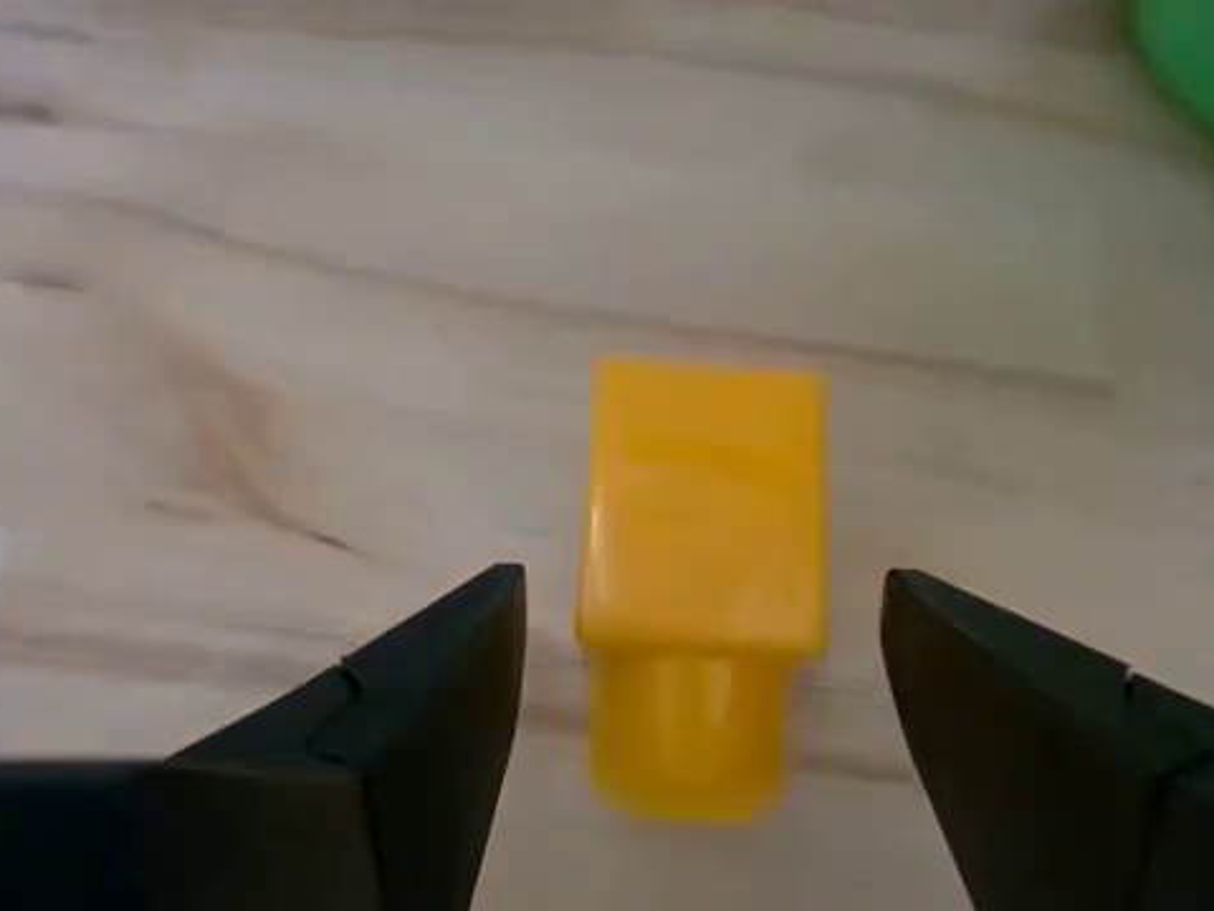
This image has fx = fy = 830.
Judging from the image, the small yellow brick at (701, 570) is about 6.1 cm long.
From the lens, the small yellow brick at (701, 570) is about 10.7 cm away.
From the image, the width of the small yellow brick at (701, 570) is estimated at 3.2 cm.
